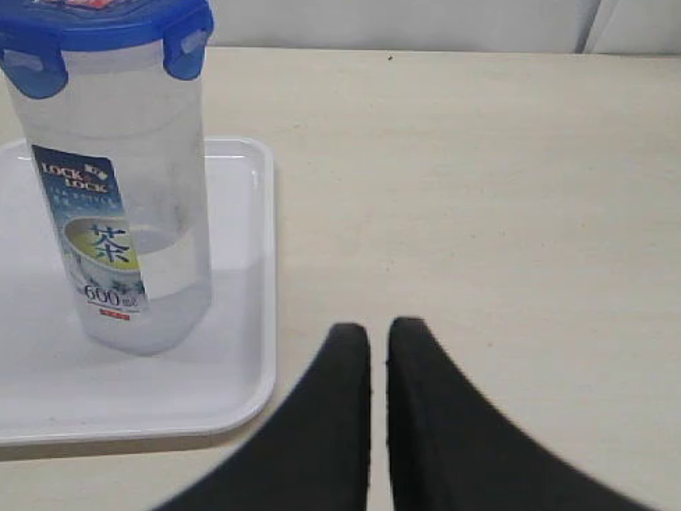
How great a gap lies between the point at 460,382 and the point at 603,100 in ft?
1.937

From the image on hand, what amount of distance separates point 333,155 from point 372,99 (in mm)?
105

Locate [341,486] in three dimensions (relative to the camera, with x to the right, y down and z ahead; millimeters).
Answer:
(0, 22, 68)

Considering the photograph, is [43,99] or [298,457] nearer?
[298,457]

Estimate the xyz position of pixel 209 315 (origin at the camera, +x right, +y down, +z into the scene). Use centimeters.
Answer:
(-7.2, 3.3, 38.2)

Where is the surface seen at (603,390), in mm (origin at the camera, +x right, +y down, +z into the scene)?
(132, 67, 351)

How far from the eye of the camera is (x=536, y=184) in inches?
19.64

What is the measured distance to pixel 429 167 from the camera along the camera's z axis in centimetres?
51.2

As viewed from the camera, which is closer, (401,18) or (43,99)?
(43,99)

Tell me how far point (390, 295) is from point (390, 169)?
141 millimetres

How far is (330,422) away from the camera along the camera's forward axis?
82 mm

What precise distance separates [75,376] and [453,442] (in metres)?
0.306

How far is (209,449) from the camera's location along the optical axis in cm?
31.9

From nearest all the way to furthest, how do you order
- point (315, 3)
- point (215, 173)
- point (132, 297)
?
point (132, 297), point (215, 173), point (315, 3)

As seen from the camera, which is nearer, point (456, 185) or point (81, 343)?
point (81, 343)

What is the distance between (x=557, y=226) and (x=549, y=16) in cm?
31.6

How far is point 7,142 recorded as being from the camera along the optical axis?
0.514 m

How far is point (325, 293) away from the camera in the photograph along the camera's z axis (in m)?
0.398

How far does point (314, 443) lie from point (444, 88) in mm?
581

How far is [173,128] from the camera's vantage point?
272mm

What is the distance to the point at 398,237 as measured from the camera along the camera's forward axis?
44.1cm

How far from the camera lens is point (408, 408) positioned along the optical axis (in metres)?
0.089

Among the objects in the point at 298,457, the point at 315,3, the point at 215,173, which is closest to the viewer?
the point at 298,457
